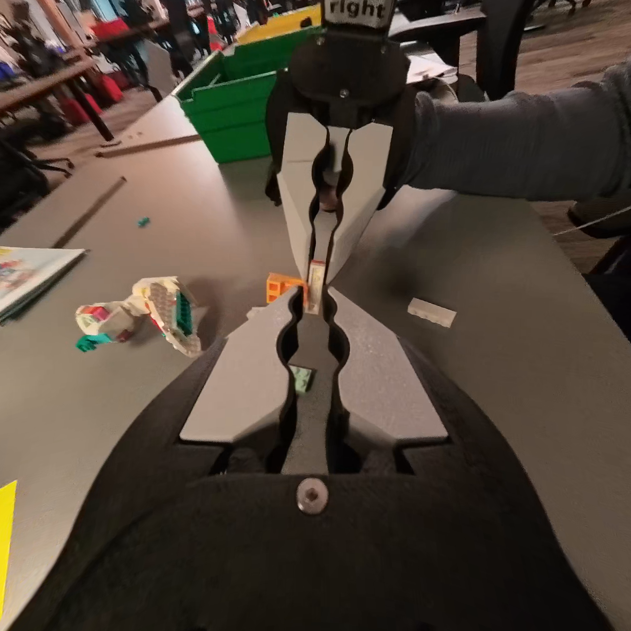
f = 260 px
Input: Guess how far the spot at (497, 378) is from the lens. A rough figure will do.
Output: approx. 17cm
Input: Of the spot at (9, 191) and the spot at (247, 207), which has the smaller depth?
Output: the spot at (247, 207)
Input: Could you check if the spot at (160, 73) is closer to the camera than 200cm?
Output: no
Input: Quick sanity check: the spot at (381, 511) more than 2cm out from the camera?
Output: yes
